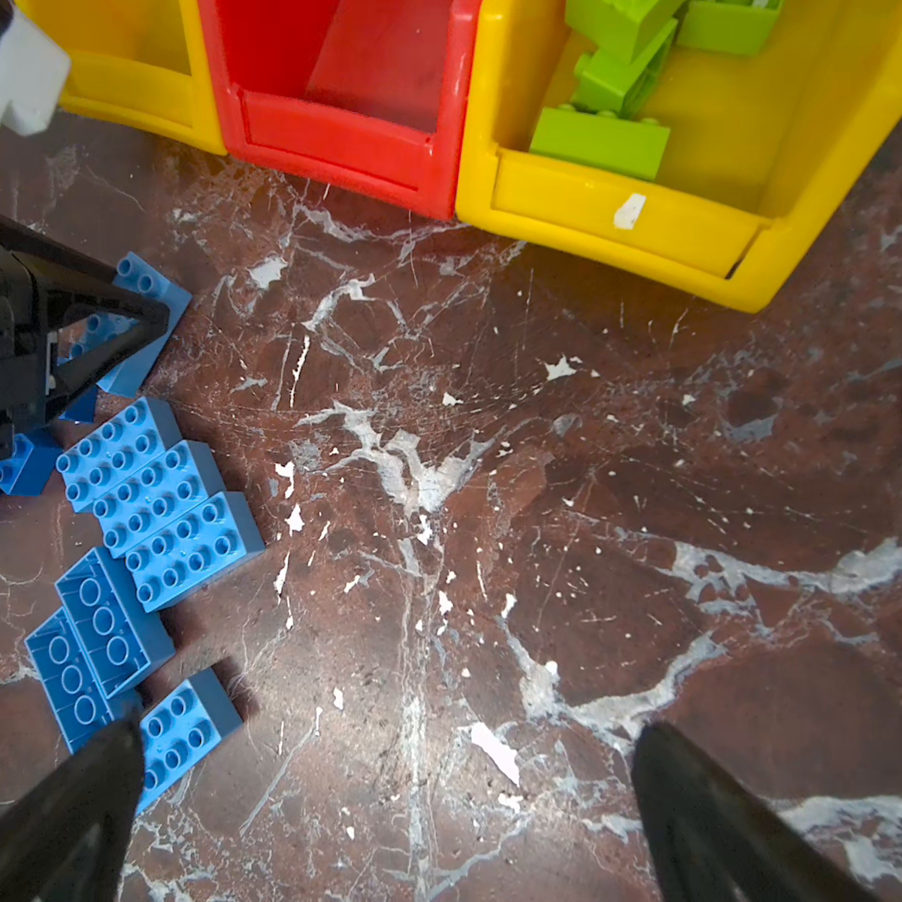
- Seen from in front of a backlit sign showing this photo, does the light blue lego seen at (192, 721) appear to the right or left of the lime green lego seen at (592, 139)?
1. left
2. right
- 1
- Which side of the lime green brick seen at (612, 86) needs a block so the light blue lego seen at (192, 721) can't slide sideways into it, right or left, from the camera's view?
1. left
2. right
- 1
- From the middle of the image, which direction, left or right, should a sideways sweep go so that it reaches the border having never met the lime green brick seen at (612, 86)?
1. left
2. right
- 1
